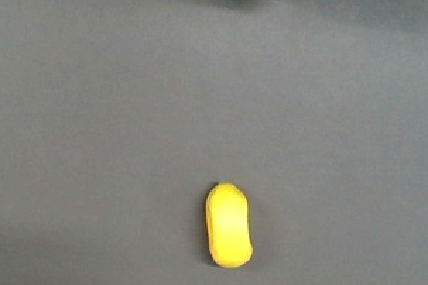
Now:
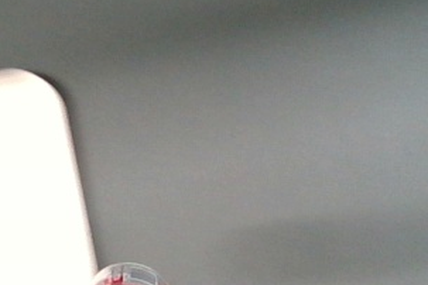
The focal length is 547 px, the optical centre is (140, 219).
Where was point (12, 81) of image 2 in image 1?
out of view
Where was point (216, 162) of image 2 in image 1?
out of view
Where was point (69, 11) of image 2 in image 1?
out of view
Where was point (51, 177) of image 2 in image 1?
out of view
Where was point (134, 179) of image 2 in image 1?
out of view
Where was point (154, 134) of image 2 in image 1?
out of view
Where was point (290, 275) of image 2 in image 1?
out of view
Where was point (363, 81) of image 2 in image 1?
out of view
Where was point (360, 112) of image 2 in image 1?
out of view
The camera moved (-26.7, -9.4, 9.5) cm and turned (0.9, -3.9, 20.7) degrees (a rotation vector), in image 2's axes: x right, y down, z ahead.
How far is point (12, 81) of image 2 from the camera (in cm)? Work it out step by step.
In image 1: out of view, so can't triangulate
Depth ≈ 44.2 cm
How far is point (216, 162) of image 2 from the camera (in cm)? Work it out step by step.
In image 1: out of view, so can't triangulate
Depth ≈ 45.2 cm
